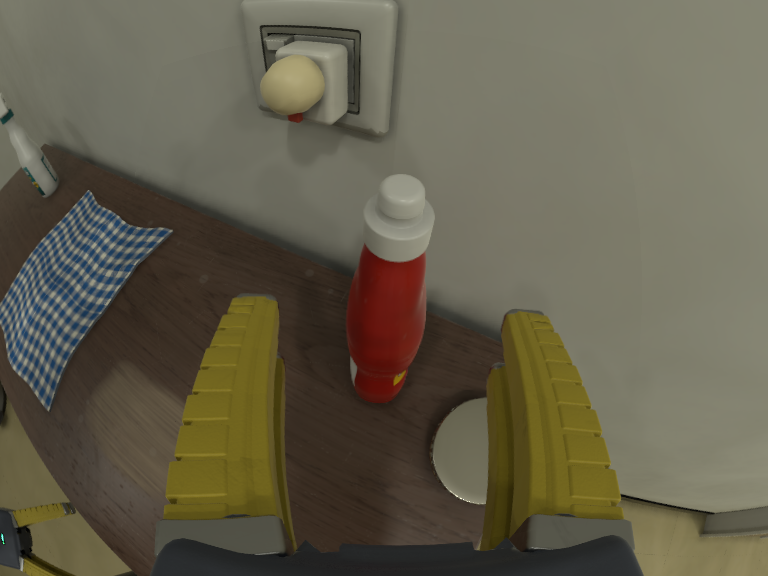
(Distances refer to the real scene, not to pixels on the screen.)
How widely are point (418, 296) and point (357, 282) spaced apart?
0.033 metres

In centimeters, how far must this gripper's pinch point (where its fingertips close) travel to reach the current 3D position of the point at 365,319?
3.0

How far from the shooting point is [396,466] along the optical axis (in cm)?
26.6

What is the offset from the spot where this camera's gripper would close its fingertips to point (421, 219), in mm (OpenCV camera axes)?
(13, -55, -12)

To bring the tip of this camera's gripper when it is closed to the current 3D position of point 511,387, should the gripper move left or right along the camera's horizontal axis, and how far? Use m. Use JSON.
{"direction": "right", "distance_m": 0.042}

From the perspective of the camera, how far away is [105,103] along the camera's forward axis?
0.308m

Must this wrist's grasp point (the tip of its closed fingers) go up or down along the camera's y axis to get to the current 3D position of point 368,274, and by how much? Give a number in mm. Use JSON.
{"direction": "up", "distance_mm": 33}

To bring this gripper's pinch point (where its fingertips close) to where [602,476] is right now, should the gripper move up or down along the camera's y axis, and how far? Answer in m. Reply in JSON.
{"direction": "down", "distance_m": 0.017}

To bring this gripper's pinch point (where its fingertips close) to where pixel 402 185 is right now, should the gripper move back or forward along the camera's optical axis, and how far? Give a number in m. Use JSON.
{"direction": "back", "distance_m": 0.022}

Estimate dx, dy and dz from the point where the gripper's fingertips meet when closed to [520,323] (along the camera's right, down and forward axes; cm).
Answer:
(5.3, -1.2, -1.8)

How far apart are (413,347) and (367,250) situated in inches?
2.61

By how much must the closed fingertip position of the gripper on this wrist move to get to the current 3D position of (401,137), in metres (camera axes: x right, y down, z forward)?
(0.009, -0.129, 0.063)

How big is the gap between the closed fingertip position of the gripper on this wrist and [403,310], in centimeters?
2.5

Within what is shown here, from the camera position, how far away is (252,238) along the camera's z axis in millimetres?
388

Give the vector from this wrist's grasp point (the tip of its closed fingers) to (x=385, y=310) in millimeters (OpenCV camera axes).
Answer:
(-2, -16, 18)

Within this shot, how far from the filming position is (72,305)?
31.5 centimetres

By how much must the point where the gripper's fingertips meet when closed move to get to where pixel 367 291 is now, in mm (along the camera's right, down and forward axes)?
(-11, -25, 16)

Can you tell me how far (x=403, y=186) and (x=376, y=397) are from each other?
197 millimetres

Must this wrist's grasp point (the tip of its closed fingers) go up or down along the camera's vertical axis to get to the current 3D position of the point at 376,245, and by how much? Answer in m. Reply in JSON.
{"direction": "up", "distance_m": 0.045}

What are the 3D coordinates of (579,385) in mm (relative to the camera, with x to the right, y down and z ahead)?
(63, 32, 90)
